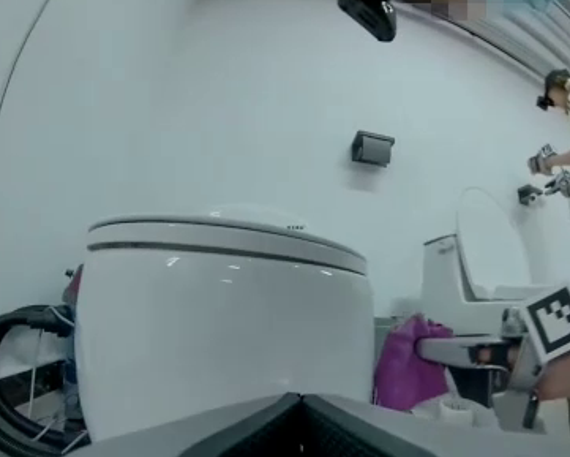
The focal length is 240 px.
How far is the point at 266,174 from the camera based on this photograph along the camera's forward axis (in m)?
1.064

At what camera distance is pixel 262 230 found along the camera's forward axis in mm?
157

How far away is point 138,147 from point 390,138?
1.180m

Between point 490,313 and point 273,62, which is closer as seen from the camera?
point 490,313

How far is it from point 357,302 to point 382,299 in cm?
87.1

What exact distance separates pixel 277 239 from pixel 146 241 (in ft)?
0.285

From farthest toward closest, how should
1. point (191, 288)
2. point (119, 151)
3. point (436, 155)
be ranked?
point (436, 155)
point (119, 151)
point (191, 288)

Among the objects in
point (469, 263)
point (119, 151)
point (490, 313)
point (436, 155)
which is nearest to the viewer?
point (490, 313)

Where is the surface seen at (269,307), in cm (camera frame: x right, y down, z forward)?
(-1.1, 5.1, 14.9)

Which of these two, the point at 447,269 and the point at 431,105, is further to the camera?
the point at 431,105

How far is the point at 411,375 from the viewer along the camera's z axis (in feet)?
0.774

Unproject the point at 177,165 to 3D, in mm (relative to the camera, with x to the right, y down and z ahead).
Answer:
(-486, -298, 1060)

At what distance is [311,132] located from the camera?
112.2 centimetres

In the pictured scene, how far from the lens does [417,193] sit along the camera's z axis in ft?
3.536

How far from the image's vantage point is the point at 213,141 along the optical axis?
1.094 m

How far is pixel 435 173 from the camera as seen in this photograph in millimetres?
1111

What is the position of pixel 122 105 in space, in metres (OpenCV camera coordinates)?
(-0.710, -0.568, 0.928)

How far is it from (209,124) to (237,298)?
1.161 meters

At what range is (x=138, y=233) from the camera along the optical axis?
148mm

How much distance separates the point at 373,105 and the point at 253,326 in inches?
53.17

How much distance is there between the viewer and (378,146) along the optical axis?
1026mm

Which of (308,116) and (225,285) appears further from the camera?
(308,116)

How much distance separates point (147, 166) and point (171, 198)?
21.3 cm
